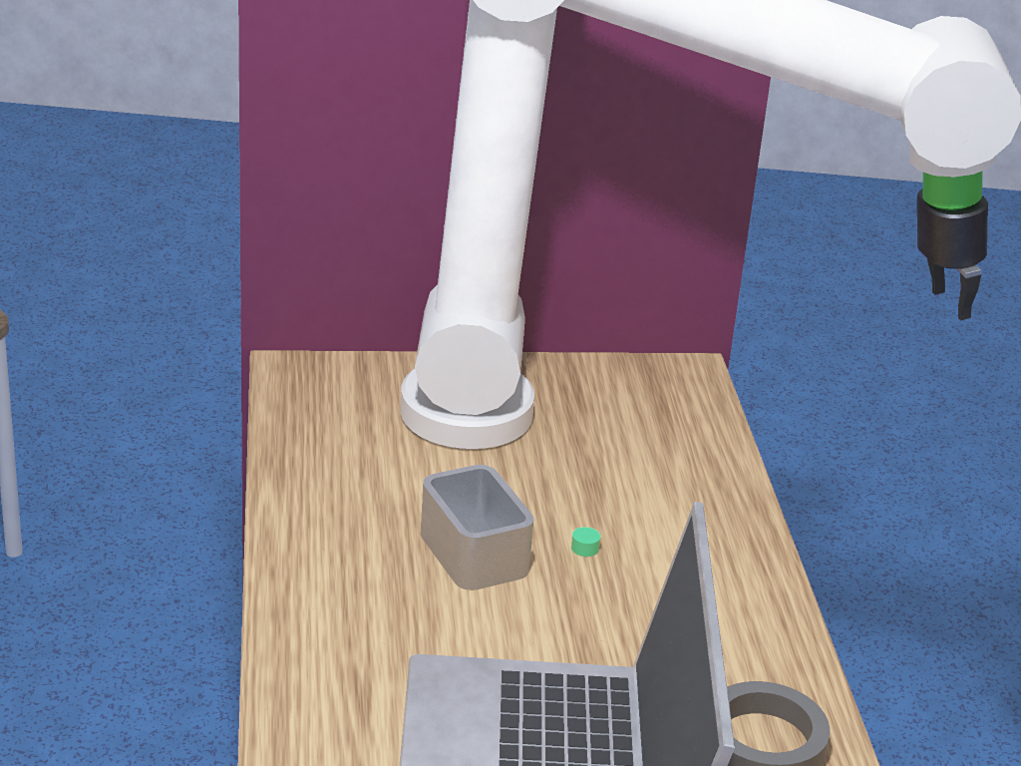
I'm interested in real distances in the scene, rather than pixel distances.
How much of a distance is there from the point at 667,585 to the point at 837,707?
19.8cm

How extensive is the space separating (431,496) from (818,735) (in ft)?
1.422

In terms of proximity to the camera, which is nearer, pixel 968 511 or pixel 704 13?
pixel 704 13

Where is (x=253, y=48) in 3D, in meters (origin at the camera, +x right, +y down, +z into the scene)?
(-0.262, -0.342, 1.943)

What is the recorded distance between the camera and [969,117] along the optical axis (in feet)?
5.797

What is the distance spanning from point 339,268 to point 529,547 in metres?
0.457

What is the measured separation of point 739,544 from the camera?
6.139 ft

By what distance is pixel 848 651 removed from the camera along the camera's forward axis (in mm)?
3218

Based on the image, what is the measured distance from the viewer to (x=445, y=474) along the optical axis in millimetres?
1833

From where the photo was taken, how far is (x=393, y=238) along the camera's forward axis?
2.073 m

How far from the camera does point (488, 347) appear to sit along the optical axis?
1.929 meters

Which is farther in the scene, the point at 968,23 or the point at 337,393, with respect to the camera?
the point at 337,393

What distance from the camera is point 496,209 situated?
73.57 inches

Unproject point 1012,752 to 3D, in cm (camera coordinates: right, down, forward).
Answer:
(79.9, 58.8, 302.7)

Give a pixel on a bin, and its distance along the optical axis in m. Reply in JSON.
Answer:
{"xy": [477, 513], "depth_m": 1.873}

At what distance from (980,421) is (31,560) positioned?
1.902 meters

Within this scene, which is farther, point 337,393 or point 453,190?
point 337,393

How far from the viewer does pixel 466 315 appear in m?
1.932
